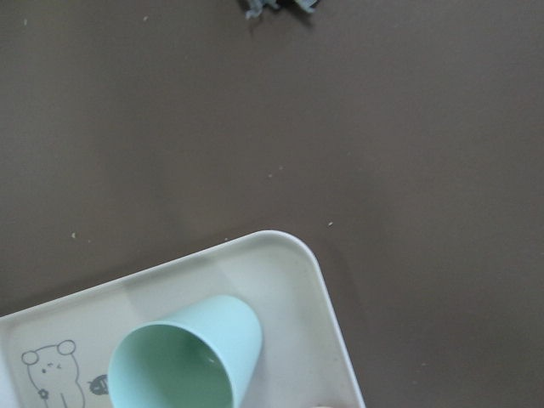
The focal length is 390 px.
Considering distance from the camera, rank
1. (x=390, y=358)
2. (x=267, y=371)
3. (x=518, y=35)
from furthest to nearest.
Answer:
1. (x=267, y=371)
2. (x=390, y=358)
3. (x=518, y=35)

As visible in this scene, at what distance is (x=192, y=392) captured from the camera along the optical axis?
26.3cm

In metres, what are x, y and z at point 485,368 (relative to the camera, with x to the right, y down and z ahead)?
(0.134, 0.105, 0.248)

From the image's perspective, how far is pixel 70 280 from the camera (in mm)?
324

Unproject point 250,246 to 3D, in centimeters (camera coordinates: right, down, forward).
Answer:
(-1.6, 3.2, 28.0)

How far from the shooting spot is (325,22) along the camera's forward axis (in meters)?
0.259

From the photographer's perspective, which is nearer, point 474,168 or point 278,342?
point 474,168

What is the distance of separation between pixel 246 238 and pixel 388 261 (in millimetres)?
96

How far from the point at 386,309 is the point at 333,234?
0.199 feet

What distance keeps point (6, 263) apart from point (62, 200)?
83mm

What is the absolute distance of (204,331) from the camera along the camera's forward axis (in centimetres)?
22.0

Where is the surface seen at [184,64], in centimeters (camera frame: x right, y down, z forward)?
(-6.4, -10.1, 28.6)

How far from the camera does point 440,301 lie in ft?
0.827

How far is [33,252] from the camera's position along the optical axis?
0.332 metres

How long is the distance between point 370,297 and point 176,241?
0.146m

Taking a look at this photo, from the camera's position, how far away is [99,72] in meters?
0.304

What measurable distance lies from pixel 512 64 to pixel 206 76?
197 millimetres

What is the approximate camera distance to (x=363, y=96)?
0.256 metres

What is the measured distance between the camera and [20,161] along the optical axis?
32.9 centimetres

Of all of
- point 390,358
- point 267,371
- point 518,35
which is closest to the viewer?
point 518,35

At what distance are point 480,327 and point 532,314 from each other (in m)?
0.031

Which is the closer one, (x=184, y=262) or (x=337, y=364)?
(x=337, y=364)

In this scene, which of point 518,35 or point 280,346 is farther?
point 280,346
